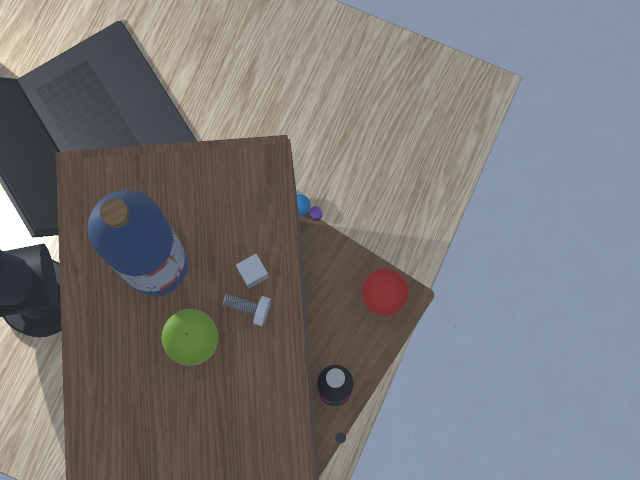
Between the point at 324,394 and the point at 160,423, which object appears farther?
the point at 324,394

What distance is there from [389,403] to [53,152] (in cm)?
105.3

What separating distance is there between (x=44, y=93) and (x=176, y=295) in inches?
30.61

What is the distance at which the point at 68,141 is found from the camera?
2147mm

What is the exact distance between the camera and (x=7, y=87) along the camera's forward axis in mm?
2129

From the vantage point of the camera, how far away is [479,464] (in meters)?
2.711

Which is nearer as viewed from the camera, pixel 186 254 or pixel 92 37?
pixel 186 254

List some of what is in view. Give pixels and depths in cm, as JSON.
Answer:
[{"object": "laptop", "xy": [78, 115], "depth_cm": 215.7}, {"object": "bottle", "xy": [335, 385], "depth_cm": 183.4}]

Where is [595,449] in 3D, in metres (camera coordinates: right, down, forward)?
(0.646, 0.491, 2.716)

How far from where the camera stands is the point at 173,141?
7.043 ft

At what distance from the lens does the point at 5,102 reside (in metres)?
2.093

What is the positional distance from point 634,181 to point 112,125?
1352mm

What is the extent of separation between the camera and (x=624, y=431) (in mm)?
2724

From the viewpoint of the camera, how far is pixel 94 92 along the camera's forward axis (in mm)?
2166

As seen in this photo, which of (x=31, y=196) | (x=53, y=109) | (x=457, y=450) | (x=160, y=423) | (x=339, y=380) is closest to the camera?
(x=160, y=423)

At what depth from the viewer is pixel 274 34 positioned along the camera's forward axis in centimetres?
220.0

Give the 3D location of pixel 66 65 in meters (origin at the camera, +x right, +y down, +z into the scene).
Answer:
(-0.477, -0.328, 2.179)

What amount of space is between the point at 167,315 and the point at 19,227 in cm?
69.0
